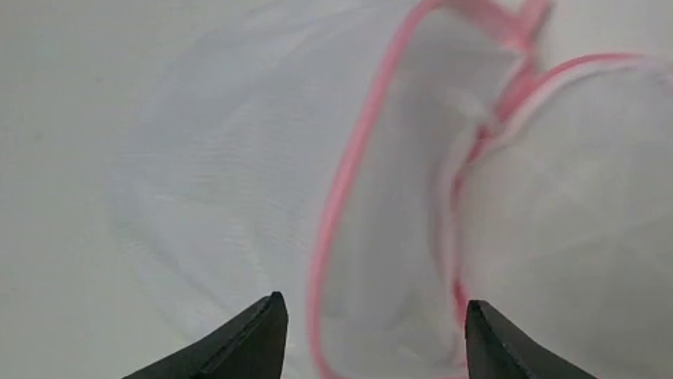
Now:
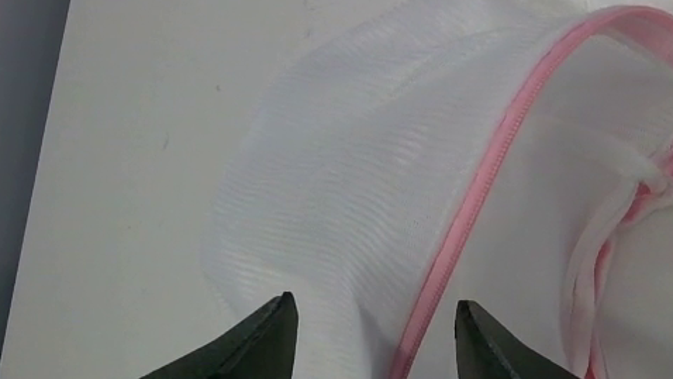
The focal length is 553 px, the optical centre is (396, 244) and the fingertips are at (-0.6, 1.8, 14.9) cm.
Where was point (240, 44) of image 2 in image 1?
[115, 38]
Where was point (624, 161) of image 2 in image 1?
[467, 106]
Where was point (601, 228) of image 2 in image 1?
[455, 161]
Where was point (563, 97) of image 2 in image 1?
[420, 61]
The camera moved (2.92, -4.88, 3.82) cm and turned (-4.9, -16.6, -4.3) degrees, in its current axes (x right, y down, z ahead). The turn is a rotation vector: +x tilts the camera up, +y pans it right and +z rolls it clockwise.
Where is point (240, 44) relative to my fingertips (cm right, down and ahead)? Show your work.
Match in image 1: (115, 38)
Lens distortion: small
With the camera's turn undone = (115, 38) rotated by (4.9, 16.6, 4.3) degrees = (305, -10)
Parallax in x = 305 − 240 = 65 px
Pixels from centre = 305 − 396 = -91 px
Depth = (focal length × move right − pixels from centre × move ahead) / parallax = (553 × 2.92 − (-91) × 3.82) / 65 = (1614.76 − (-347.62)) / 65 = 1962.38 / 65 = 30.2 cm
Right of the camera = (x − centre x) × depth / focal length = (240 − 396) × 30.2 / 553 = -8.5 cm
Down from the camera = (y − centre y) × depth / focal length = (44 − 244) × 30.2 / 553 = -10.9 cm
Offset = (right, down, depth) − fingertips = (-8.5, -10.9, 30.2) − (-0.6, 1.8, 14.9) = (-7.9, -12.7, 15.3) cm
Is that point where the fingertips would close? no
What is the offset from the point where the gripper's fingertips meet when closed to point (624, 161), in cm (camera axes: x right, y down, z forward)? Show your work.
Match in image 1: (467, 106)
Lens distortion: small
With the camera's turn undone = (467, 106) rotated by (4.9, 16.6, 4.3) degrees = (659, 52)
Parallax in y = 52 − 161 = -109 px
Pixels from centre = 52 − 244 = -192 px
Depth = (focal length × move down − pixels from centre × move ahead) / parallax = (553 × (-4.88) − (-192) × 3.82) / (-109) = (-2698.64 − (-733.44)) / (-109) = -1965.2 / (-109) = 18.0 cm
Right of the camera = (x − centre x) × depth / focal length = (624 − 396) × 18.0 / 553 = 7.4 cm
Down from the camera = (y − centre y) × depth / focal length = (161 − 244) × 18.0 / 553 = -2.7 cm
Offset = (right, down, depth) − fingertips = (7.4, -2.7, 18.0) − (-0.6, 1.8, 14.9) = (8.0, -4.5, 3.1) cm
Is that point where the fingertips would close? no
